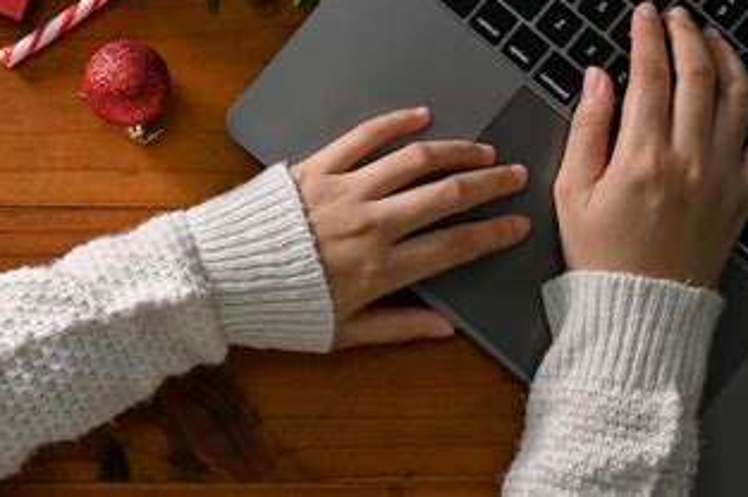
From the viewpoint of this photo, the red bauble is 977 mm away.
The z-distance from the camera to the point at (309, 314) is 977 mm.
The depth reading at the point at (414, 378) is 996 mm.
